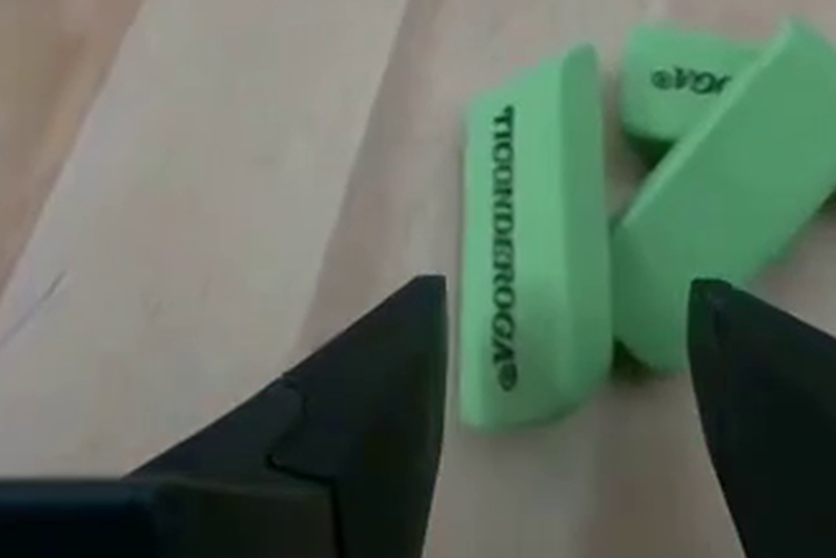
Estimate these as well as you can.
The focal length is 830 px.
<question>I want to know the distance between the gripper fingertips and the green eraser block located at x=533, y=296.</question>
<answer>0.2 in</answer>
